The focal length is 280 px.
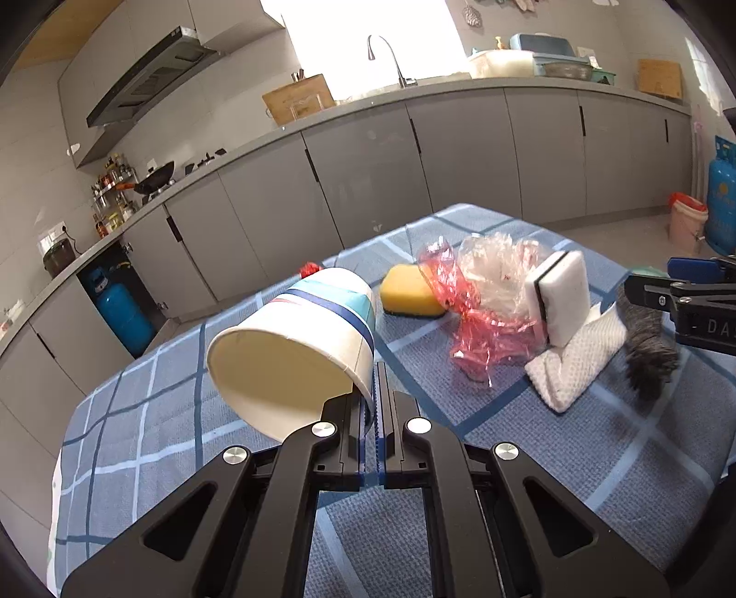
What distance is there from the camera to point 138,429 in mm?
251

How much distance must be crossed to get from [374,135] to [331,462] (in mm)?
1148

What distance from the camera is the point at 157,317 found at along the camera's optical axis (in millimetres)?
1545

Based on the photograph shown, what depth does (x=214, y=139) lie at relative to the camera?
4.700ft

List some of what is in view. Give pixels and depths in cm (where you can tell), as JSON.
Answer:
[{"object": "paper cup", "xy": [295, 341]}, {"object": "white sponge", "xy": [559, 298], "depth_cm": 16.1}, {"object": "yellow sponge", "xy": [409, 294], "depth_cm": 27.2}, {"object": "folded white cloth", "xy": [575, 364], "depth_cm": 15.8}, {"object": "worktop", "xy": [161, 414], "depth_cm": 26.5}]

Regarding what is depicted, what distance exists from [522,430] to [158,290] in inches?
75.76

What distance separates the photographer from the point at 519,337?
0.183 m

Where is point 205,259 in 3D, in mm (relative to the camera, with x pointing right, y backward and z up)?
(-850, -1337, 225)

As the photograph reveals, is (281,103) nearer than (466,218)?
No

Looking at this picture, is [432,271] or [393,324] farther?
[393,324]

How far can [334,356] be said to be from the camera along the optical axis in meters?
0.095

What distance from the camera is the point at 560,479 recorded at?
0.117 m

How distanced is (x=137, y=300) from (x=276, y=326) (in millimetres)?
1962

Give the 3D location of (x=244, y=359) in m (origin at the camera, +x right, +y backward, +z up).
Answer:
(-0.056, -0.123, -0.027)

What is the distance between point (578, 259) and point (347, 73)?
65.38 inches

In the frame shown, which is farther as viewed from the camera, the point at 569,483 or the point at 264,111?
the point at 264,111

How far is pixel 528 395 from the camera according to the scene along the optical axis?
17.6cm

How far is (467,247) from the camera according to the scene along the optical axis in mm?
244
